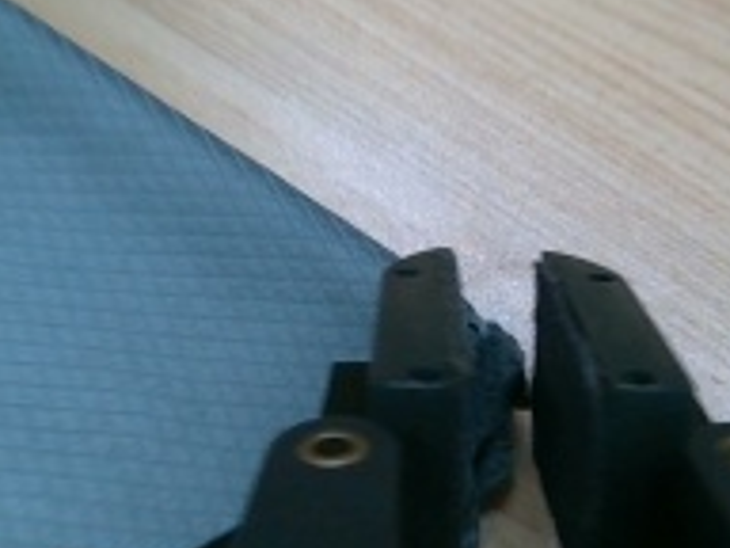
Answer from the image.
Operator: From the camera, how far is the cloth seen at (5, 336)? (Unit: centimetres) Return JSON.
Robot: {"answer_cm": 10.8}
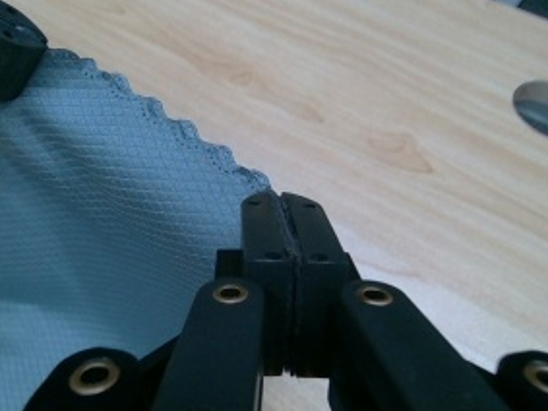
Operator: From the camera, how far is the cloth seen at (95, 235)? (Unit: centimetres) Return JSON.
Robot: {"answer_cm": 13.6}
